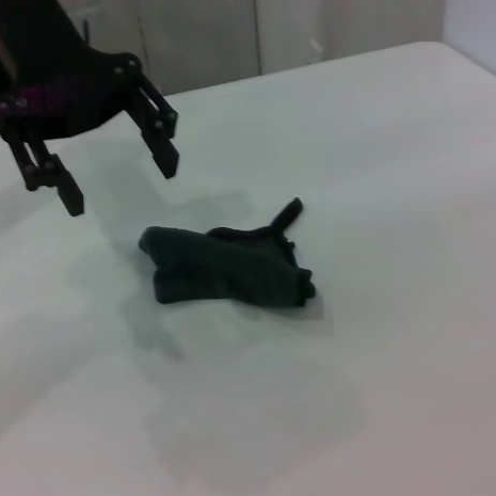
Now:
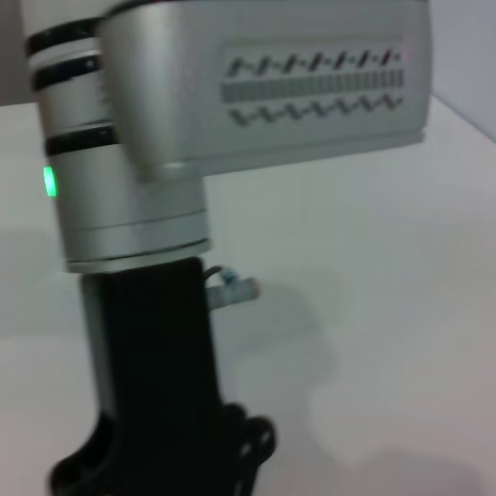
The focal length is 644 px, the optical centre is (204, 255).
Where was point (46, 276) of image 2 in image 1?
[123, 268]
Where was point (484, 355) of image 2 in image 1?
out of view
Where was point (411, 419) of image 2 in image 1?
[475, 377]
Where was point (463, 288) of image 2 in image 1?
out of view
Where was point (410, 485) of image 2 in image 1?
[476, 437]
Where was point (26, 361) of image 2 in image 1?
[114, 343]
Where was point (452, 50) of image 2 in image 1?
out of view
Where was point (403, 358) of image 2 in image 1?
[464, 322]
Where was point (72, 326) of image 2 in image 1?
[151, 311]
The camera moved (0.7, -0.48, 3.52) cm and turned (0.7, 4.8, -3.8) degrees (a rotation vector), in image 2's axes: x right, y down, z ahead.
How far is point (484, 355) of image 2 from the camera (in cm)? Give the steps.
In image 1: out of view, so can't triangulate
Depth by eye ≈ 40.7 cm
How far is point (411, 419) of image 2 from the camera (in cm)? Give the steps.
In image 1: (475, 377)
Lens distortion: small
Corrected for the turn = (475, 377) rotated by (-0.7, -4.8, 3.8) degrees = (406, 397)
Parallax in y = 397 - 419 = -22 px
Pixels from centre = 397 - 255 = 142 px
Depth = (focal length · move down - pixels from centre · move ahead) / parallax = (644 · (-0.48) - 142 · 3.52) / (-22) = (-309.12 - 499.84) / (-22) = -808.96 / (-22) = 36.8 cm
